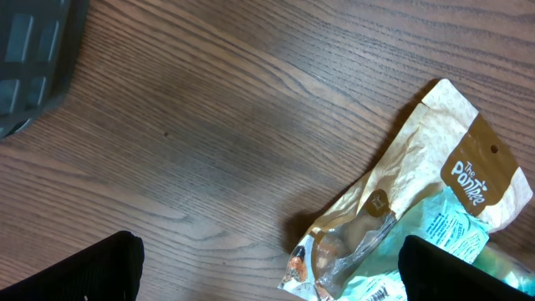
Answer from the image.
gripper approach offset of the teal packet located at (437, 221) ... 8.5 centimeters
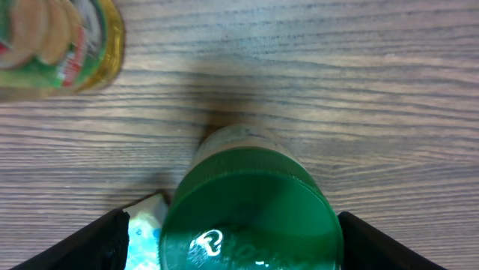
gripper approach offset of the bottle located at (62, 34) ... 3.1 centimeters
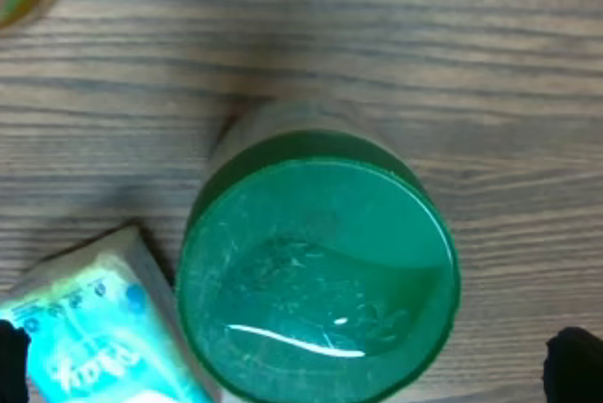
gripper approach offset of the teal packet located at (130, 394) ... 7.5 centimeters
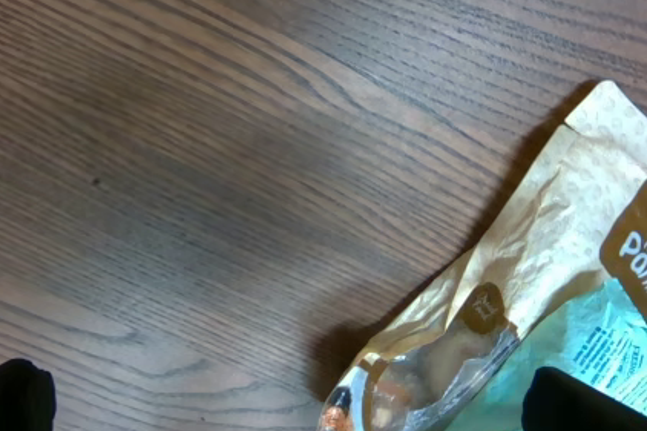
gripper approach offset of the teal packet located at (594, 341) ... 8.5 centimeters
